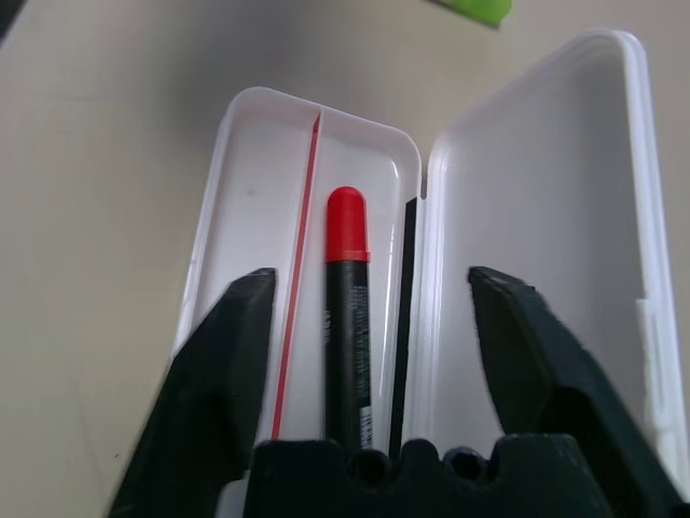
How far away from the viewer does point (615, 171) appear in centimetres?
11.3

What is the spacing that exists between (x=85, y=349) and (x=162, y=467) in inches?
3.93

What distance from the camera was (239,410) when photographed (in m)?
0.08

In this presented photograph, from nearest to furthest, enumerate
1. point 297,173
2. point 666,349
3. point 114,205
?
point 666,349, point 114,205, point 297,173

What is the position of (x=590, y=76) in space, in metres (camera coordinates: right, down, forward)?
(0.075, -0.054, 0.126)

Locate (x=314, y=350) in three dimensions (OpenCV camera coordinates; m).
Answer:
(-0.009, 0.035, 0.163)

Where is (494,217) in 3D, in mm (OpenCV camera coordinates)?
(57, -15, 154)

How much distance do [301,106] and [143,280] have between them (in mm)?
98

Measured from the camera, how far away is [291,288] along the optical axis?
0.17 meters

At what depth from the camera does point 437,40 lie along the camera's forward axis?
226 millimetres

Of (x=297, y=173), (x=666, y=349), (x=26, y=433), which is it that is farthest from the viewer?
(x=297, y=173)

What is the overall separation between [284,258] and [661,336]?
12.1 cm

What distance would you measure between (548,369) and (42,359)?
0.15 metres

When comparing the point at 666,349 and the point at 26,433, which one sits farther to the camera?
the point at 26,433

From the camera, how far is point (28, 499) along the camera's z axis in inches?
5.10

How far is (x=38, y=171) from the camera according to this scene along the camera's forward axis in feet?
0.49

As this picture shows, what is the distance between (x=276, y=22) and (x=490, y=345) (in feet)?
0.57

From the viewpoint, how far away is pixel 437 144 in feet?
0.62

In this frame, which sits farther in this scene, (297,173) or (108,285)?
(297,173)

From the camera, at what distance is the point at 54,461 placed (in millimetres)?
133

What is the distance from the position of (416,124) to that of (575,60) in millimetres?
84

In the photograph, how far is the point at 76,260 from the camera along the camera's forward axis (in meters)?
0.15
